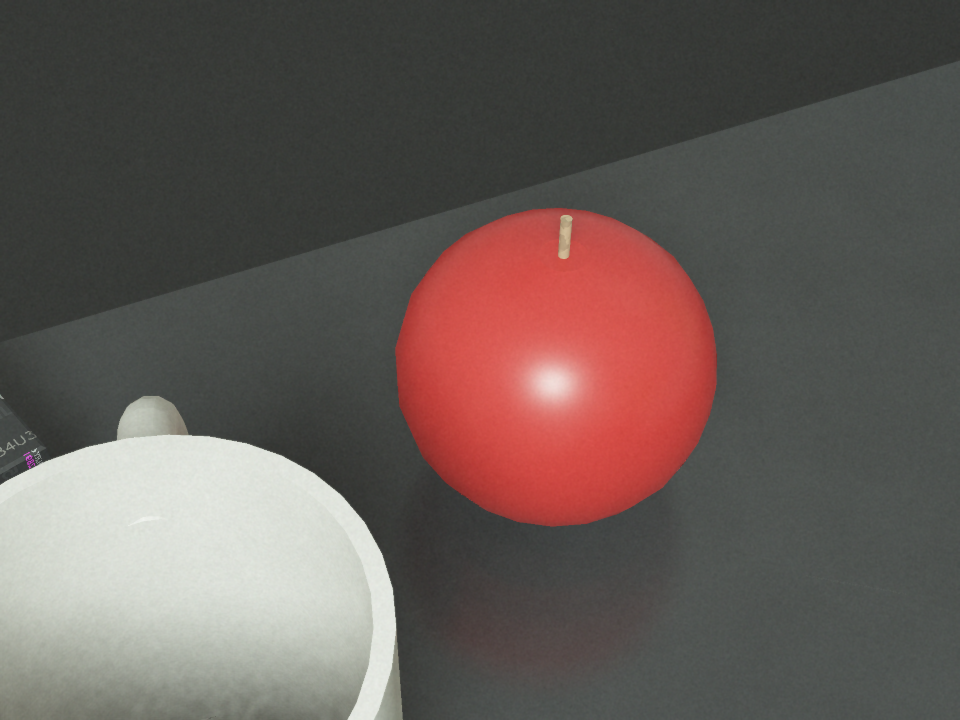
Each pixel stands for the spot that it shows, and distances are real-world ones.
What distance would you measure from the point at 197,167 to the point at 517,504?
1391mm

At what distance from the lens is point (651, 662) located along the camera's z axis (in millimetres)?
276

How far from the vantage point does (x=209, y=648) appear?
224 mm

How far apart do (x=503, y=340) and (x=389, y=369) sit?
0.087 metres

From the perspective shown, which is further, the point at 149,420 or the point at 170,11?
the point at 170,11

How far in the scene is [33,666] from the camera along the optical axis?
0.201 m

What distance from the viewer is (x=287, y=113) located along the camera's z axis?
166.8cm

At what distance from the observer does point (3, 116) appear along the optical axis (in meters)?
1.656

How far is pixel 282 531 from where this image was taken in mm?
193

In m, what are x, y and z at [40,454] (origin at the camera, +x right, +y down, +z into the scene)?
(-0.101, 0.022, 0.283)

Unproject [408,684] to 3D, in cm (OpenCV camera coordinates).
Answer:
(-1.6, 7.2, 27.2)

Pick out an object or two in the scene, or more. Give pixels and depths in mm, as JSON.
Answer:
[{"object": "mug", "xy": [189, 586], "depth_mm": 210}]

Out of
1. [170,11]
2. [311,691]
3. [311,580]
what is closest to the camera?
[311,580]

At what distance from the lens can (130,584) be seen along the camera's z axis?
20.6 cm

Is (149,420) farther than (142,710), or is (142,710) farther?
(142,710)

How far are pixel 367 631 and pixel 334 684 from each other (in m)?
0.039

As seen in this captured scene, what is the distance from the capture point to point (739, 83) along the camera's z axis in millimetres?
1729

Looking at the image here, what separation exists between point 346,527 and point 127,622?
0.060 meters
